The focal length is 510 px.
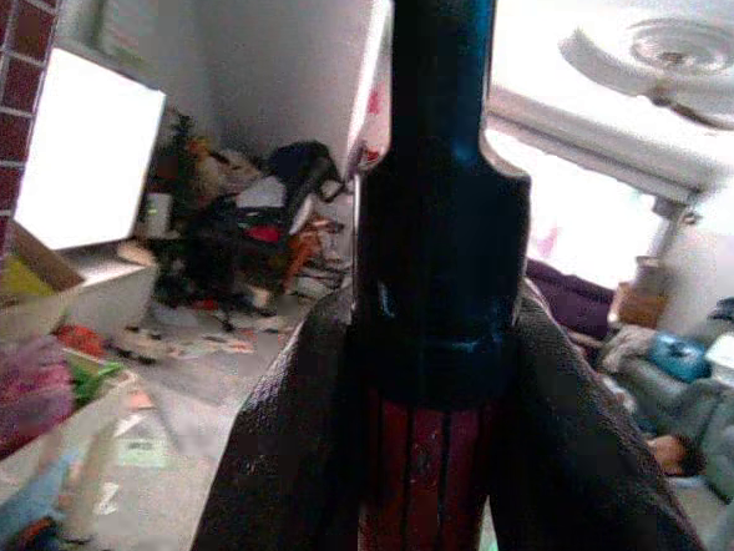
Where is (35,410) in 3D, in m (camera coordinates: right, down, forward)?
(-0.539, 0.220, 0.842)

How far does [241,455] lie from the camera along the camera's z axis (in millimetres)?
61

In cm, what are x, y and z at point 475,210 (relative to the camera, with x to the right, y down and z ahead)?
(1.2, -0.8, 5.8)

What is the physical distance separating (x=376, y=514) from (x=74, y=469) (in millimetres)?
1315

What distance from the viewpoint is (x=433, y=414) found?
6.5 centimetres

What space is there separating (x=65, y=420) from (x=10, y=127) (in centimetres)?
62.4

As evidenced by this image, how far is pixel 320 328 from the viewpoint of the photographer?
7.5 centimetres

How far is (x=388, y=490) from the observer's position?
71 millimetres

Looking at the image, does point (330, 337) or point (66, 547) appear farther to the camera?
point (66, 547)

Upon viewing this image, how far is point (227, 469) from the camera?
6.1cm

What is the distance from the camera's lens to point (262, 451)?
6.0cm

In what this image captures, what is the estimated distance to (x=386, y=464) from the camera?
70 mm

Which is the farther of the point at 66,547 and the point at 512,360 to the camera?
the point at 66,547

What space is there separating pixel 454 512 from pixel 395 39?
64 millimetres

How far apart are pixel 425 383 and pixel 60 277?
1153 millimetres

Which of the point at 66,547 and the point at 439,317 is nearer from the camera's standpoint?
the point at 439,317

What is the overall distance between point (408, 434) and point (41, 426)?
0.98 m

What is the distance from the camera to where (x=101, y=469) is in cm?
108.2

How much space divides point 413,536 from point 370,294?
1.47 inches

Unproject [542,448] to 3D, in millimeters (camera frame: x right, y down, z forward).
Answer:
(21, 21, 61)

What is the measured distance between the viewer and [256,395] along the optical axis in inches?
2.76
